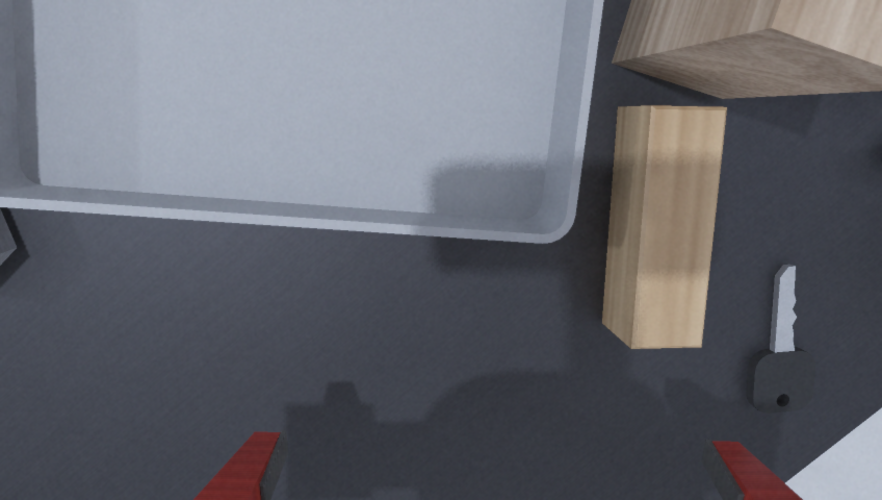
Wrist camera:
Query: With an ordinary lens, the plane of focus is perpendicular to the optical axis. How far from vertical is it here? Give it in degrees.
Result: 77 degrees
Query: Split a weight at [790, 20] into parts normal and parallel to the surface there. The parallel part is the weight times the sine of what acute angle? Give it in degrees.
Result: 0 degrees
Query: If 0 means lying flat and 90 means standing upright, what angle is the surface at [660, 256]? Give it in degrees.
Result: 0 degrees
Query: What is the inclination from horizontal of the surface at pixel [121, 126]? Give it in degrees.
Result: 0 degrees
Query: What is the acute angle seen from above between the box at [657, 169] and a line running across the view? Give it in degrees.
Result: 89 degrees
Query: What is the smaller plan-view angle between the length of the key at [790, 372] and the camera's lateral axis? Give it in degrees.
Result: 88 degrees
